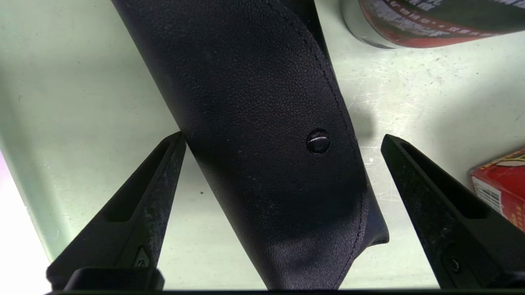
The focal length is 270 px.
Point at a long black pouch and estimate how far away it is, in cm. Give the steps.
Pixel: (262, 135)
Endpoints: (196, 159), (337, 84)
Size in the image = √((337 − 196)² + (159 − 84)²) = 160 px
True size ≈ 6.4 cm
Depth = focal length × true size ÷ size in the image = 270 × 6.4 ÷ 160 = 10.8 cm
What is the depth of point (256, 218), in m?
0.11
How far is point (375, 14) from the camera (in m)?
0.09
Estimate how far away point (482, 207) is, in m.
0.08
